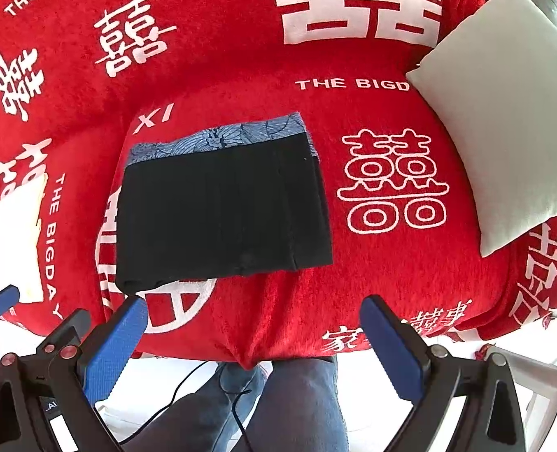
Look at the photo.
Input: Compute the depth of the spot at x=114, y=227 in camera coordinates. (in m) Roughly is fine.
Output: 0.40 m
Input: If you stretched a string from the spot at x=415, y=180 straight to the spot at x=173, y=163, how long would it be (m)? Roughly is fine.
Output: 0.38 m
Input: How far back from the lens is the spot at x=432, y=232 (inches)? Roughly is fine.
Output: 14 in
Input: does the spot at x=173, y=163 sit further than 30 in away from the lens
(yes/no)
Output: no
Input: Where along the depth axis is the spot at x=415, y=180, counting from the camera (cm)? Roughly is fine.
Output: 37 cm
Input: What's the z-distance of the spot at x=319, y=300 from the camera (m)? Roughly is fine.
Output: 0.35 m
